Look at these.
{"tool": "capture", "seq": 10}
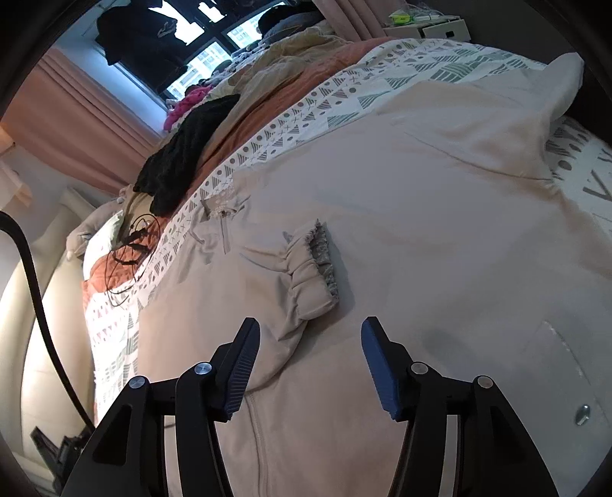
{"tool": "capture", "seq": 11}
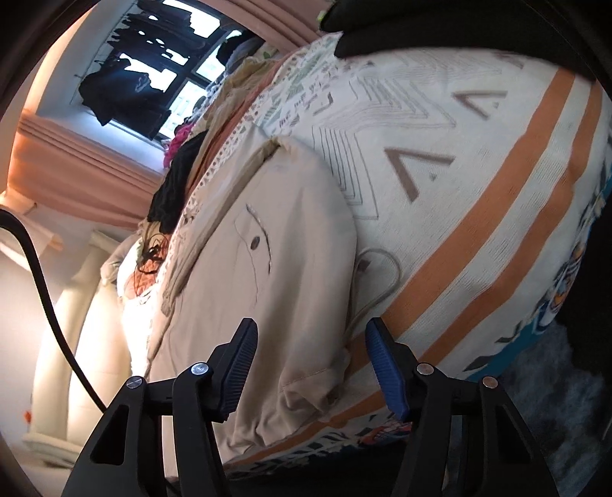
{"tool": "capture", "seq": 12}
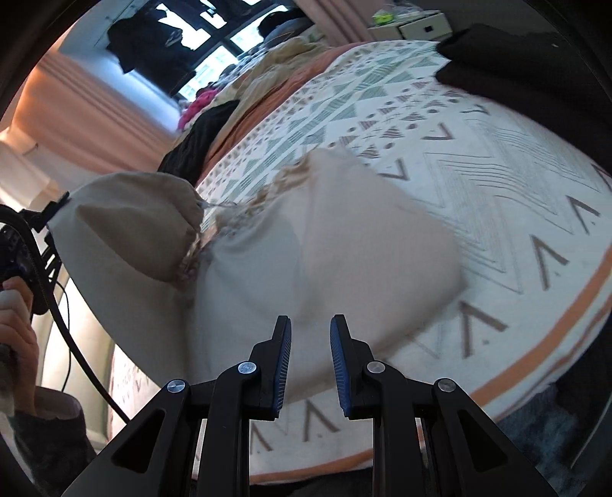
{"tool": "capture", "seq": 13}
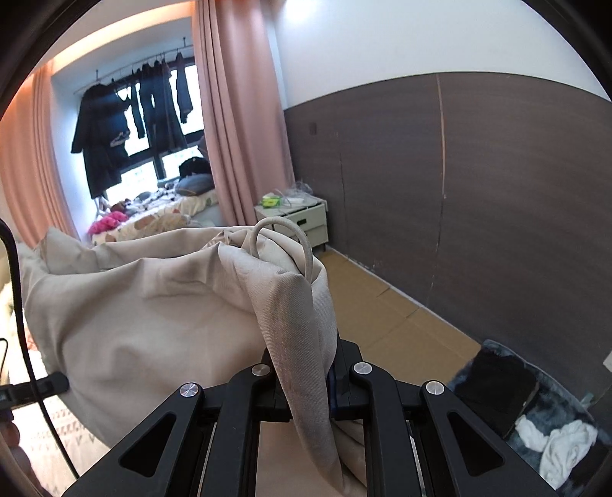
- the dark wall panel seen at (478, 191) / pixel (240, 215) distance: 148.8 centimeters
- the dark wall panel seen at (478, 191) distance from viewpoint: 68.2 centimeters
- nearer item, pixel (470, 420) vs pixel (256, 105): Pixel (470, 420)
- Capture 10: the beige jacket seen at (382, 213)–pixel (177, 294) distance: 36.3 centimeters
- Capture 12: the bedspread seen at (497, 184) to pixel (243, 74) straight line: 164.8 centimeters
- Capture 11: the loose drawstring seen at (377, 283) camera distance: 11.3 centimeters
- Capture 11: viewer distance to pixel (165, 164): 156.1 centimeters
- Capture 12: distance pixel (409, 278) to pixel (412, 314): 2.7 centimeters
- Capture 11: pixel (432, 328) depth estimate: 9.4 centimeters
